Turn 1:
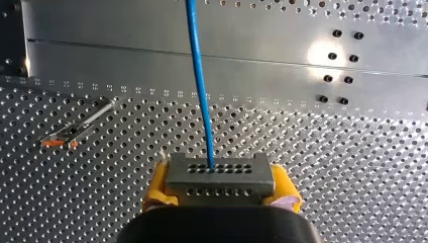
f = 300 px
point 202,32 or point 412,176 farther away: point 412,176
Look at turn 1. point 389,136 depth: 46.1 cm
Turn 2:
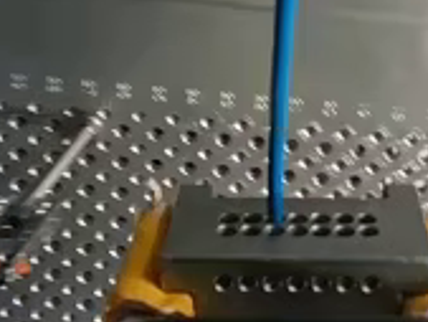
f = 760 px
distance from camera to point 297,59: 42.6 cm
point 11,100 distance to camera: 45.3 cm
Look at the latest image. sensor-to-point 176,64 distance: 43.5 cm
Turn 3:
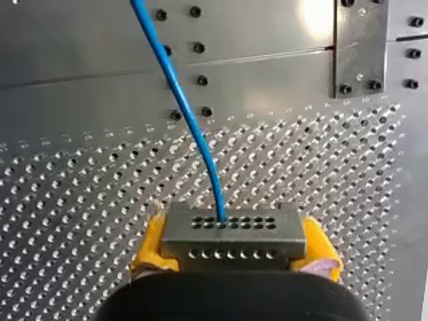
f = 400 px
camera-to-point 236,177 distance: 43.1 cm
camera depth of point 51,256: 43.9 cm
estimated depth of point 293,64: 39.1 cm
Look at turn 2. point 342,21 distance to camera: 41.5 cm
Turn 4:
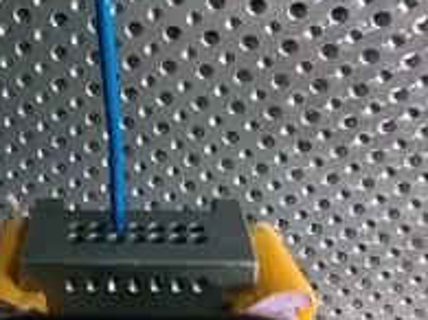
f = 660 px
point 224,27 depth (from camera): 34.1 cm
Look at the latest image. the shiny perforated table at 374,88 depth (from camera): 36.0 cm
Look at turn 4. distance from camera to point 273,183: 40.0 cm
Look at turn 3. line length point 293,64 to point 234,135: 9.0 cm
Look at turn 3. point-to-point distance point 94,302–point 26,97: 24.1 cm
